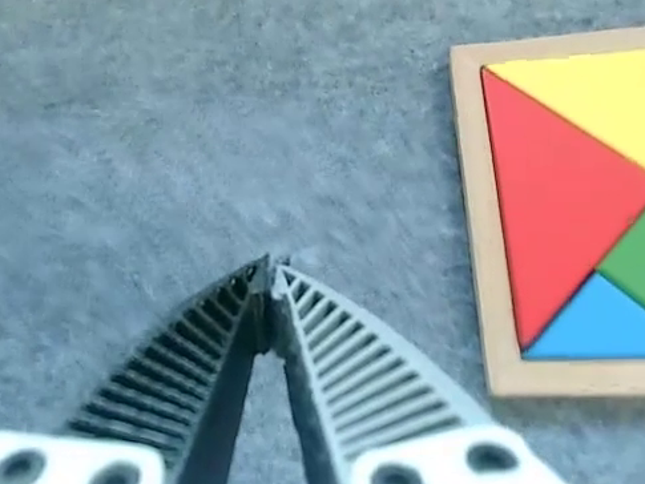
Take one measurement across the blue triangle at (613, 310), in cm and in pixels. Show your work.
Physical span: about 2.1 cm
Edges: (613, 283), (613, 358)
Span in the image = 358 - 283 = 75 px
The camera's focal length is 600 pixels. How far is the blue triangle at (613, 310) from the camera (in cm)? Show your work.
Distance from the camera = focal length * physical span / span in the image = 600 * 2.1 / 75 = 16.8 cm
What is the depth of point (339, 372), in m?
0.091
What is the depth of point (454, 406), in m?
0.083
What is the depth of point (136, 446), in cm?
7.7
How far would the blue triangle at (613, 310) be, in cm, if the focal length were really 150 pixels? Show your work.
Distance from the camera = focal length * physical span / span in the image = 150 * 2.1 / 75 = 4.2 cm
